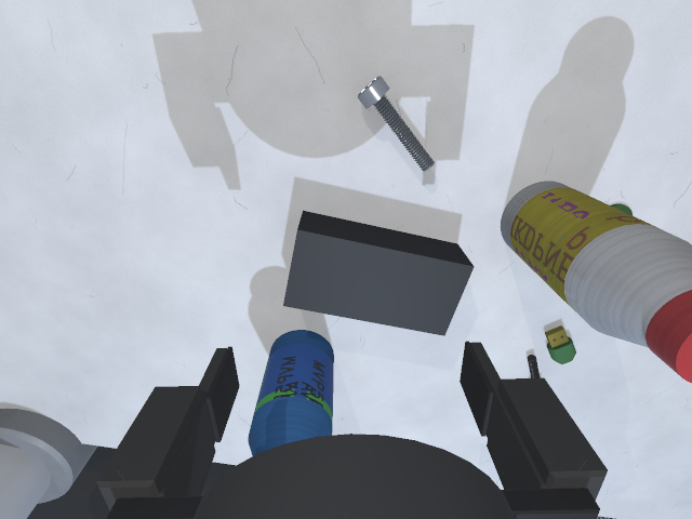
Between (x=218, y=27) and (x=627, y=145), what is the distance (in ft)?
0.742

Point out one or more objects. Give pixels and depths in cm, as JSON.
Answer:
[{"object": "block", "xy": [375, 274], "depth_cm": 20.4}, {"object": "bottle", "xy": [294, 391], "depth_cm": 20.7}, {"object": "bolt", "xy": [394, 120], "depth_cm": 19.0}, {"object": "plug", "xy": [560, 345], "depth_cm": 25.8}]

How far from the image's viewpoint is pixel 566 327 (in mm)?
261

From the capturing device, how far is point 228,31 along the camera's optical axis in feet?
0.595

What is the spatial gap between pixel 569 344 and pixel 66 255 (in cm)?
33.4

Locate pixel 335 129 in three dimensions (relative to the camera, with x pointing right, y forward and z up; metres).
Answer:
(-0.006, 0.202, 0.071)

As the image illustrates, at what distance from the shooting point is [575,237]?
0.161 meters

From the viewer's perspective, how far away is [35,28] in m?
0.180

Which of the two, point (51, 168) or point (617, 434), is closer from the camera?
point (51, 168)

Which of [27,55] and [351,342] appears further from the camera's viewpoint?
[351,342]

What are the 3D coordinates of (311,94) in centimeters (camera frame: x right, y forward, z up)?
(-1.8, 19.4, 8.6)

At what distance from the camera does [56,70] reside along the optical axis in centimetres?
18.8

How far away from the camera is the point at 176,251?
0.232 meters

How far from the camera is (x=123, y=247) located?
23.0cm

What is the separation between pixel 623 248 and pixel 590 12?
12.3cm

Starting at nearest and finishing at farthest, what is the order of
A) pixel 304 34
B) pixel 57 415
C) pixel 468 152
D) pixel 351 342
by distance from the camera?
pixel 304 34 < pixel 468 152 < pixel 351 342 < pixel 57 415

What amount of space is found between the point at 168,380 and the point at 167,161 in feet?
0.536

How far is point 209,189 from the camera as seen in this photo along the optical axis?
215 millimetres
